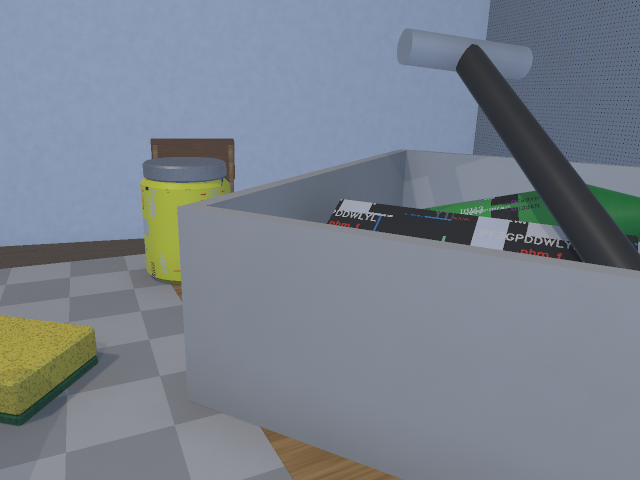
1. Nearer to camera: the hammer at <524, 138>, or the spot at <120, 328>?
The hammer at <524, 138>.
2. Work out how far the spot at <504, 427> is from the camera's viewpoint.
Roughly 8.2 inches.
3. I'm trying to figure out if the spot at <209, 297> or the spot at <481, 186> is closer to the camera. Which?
The spot at <209, 297>.
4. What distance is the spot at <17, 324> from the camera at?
Roughly 12.8 inches.
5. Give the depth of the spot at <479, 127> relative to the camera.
Roughly 169.5 inches.
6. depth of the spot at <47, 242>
Roughly 138.2 inches.
